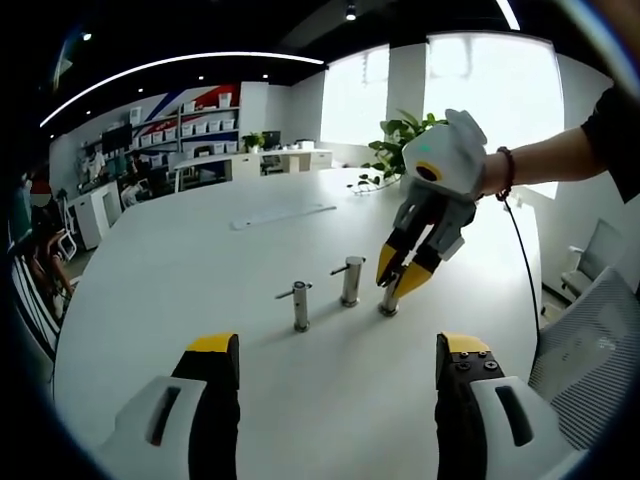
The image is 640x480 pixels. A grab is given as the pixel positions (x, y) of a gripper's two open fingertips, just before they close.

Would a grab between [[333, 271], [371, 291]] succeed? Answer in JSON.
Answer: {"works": true}

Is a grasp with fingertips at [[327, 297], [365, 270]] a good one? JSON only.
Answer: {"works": true}

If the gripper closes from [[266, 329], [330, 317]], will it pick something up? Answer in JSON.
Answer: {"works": false, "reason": "slips"}

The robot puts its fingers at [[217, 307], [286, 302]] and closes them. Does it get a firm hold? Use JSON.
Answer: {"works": false, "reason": "finger_hits_object"}

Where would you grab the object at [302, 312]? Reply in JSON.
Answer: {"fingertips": [[273, 318], [317, 295]]}

